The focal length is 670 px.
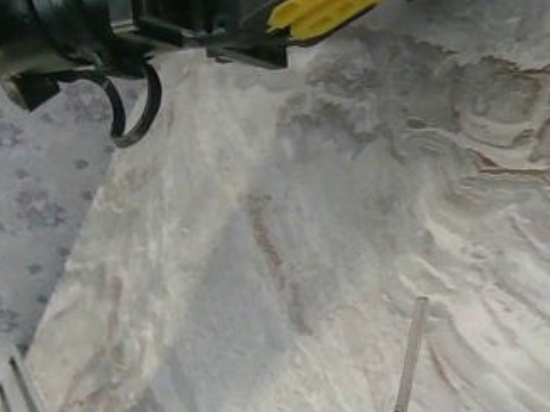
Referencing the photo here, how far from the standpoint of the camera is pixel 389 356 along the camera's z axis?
254 millimetres

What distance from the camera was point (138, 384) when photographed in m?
0.434

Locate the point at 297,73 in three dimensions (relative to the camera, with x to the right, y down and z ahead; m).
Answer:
(0.015, -0.080, 0.413)

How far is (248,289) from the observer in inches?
14.34

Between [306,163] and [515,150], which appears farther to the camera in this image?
[306,163]

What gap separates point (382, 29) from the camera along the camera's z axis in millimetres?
351

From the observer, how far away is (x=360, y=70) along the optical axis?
35.4 centimetres

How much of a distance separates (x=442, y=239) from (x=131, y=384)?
0.877ft

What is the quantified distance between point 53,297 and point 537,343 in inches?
21.32

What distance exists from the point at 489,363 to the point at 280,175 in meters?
0.194

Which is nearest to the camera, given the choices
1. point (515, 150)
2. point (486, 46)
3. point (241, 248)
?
point (515, 150)

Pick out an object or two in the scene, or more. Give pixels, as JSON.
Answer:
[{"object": "key", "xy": [406, 382]}]

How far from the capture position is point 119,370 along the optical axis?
46.8cm

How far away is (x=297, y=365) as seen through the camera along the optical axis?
0.302 metres

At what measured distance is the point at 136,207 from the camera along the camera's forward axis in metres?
0.559

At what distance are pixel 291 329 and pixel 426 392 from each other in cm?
9.8

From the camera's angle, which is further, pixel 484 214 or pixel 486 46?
pixel 486 46

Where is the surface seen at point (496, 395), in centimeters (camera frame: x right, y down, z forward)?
(7.2, 6.2, 20.6)
